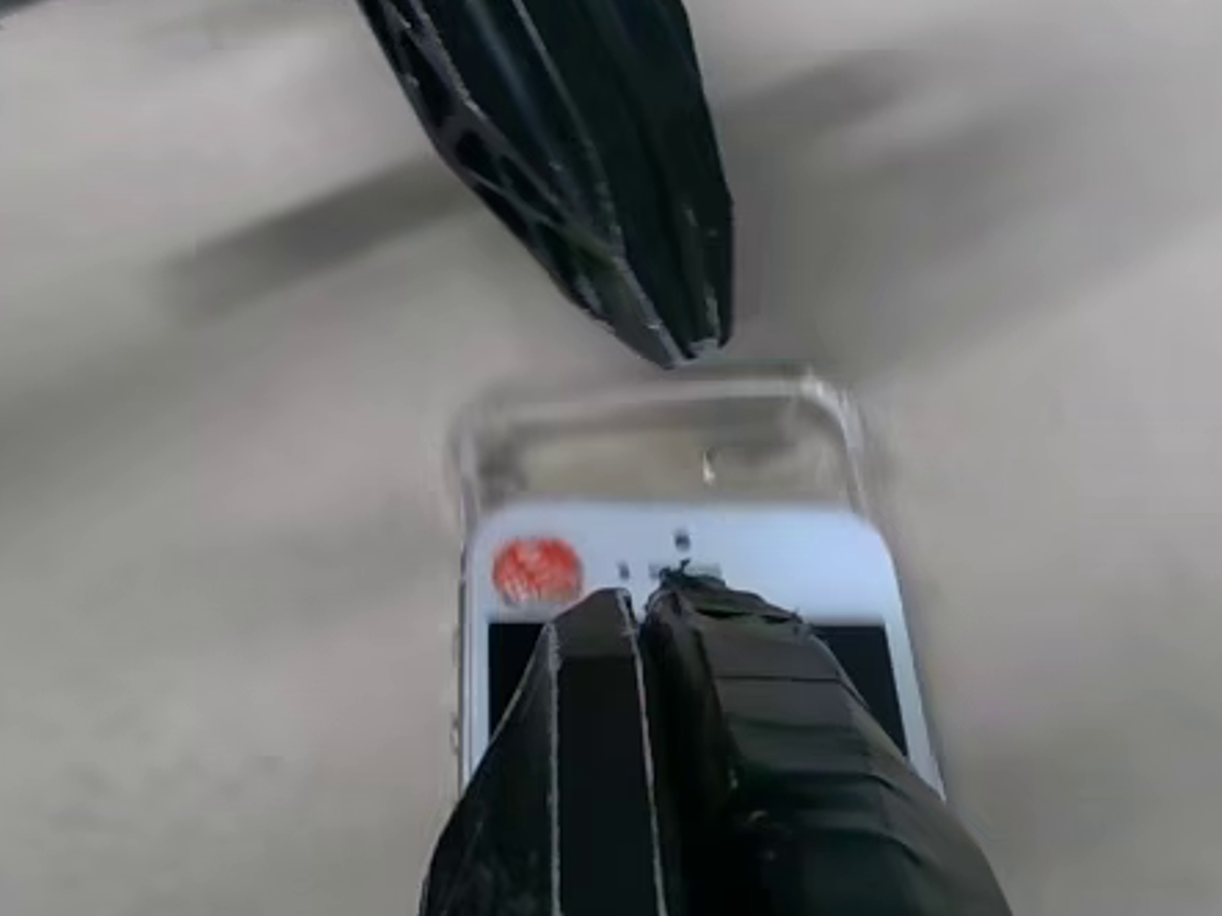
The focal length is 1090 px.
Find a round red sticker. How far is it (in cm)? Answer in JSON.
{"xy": [533, 569], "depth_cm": 13.8}
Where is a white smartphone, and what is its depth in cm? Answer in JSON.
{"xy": [815, 561], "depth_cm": 14.2}
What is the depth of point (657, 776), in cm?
6.9
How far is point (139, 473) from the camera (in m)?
0.15
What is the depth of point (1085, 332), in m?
0.18
